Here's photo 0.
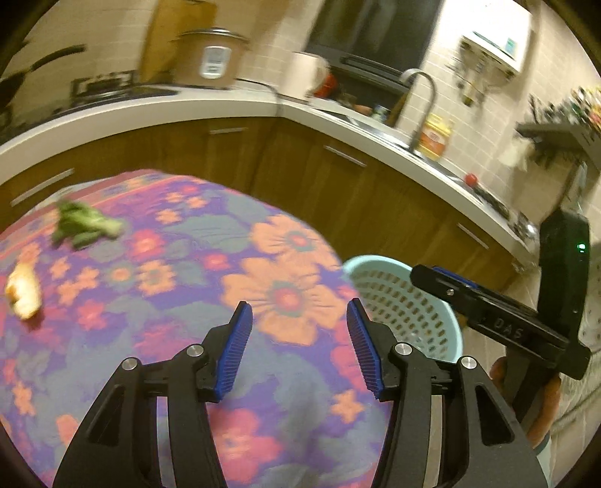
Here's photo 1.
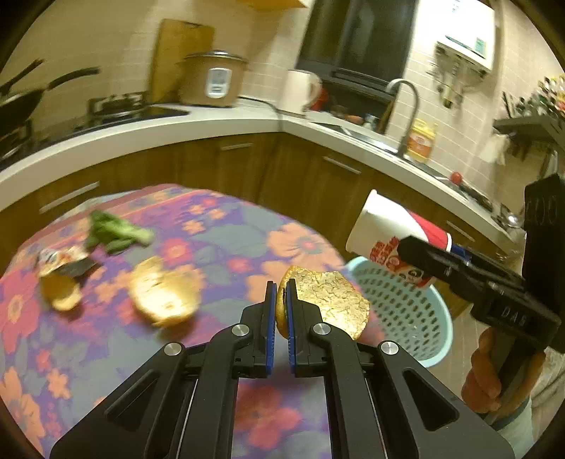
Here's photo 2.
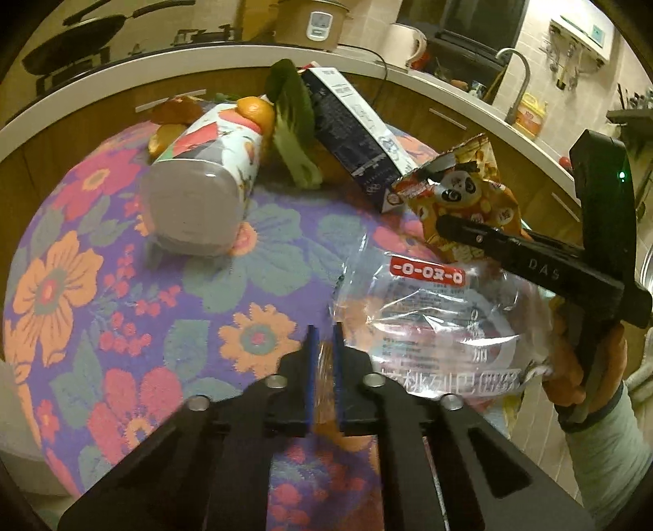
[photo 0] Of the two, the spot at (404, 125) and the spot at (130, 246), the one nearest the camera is the spot at (130, 246).
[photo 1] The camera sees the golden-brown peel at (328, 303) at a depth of twelve centimetres.
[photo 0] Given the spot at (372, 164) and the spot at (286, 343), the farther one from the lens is the spot at (372, 164).
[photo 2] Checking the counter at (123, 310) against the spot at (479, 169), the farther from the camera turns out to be the spot at (479, 169).
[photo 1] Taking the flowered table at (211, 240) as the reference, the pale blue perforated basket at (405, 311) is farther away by sixteen centimetres.
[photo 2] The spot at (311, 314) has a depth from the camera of fourteen centimetres.
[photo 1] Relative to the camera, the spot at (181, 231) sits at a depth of twenty-nine centimetres.
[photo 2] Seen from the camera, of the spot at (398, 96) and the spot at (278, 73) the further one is the spot at (398, 96).
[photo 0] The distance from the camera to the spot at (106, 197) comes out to twenty-four centimetres.
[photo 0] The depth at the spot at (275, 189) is eighty-eight centimetres.
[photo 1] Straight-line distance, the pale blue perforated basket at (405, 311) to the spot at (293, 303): forty-nine centimetres.
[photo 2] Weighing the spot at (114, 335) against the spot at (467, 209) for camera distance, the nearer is the spot at (114, 335).
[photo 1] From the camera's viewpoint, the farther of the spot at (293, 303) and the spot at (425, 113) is the spot at (425, 113).
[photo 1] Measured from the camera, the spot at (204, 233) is thirty centimetres away.
